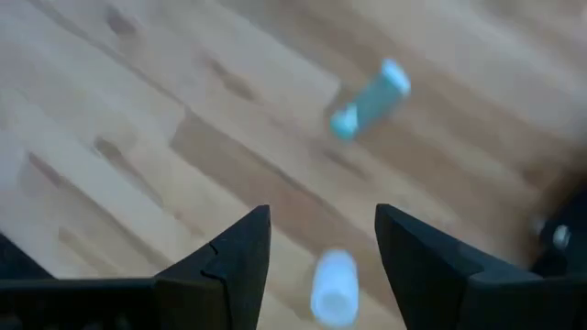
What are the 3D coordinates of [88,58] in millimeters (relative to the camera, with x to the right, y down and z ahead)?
(-200, -101, 279)

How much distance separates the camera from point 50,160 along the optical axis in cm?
29.4

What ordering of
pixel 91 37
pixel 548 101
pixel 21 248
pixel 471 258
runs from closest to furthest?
pixel 471 258, pixel 548 101, pixel 91 37, pixel 21 248

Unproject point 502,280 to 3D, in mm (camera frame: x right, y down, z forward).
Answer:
(39, 22, 56)

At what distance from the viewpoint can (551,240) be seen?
0.218 metres

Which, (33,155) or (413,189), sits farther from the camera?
(33,155)

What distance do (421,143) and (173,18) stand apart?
241mm

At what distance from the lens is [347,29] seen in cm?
24.2

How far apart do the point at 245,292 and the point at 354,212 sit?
0.191 m

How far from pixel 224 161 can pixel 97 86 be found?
145 millimetres

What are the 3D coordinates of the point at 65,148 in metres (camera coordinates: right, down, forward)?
(-0.231, -0.016, 0.290)

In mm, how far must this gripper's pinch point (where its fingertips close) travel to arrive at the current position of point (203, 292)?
66

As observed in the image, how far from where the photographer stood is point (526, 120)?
22.7cm

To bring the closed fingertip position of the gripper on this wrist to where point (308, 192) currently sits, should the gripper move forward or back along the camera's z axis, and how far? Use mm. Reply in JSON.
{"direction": "forward", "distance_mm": 148}

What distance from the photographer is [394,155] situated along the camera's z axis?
24.4 centimetres

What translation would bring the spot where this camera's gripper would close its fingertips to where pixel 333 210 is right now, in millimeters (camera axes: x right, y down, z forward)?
(19, 21, 146)

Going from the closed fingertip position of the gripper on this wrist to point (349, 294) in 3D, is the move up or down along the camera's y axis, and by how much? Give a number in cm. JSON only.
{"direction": "down", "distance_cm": 6.7}

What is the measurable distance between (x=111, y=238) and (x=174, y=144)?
0.117 meters

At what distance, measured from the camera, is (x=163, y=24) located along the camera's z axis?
0.871 ft

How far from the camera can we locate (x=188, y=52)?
26.4 centimetres

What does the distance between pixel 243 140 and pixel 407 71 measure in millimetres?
148

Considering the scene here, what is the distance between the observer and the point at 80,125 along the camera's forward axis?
28.6 centimetres

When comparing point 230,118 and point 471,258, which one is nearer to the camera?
point 471,258

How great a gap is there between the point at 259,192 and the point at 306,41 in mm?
136

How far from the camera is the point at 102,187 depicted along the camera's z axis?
287 mm

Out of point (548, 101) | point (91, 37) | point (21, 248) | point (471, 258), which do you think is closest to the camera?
point (471, 258)

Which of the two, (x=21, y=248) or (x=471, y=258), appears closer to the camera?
(x=471, y=258)
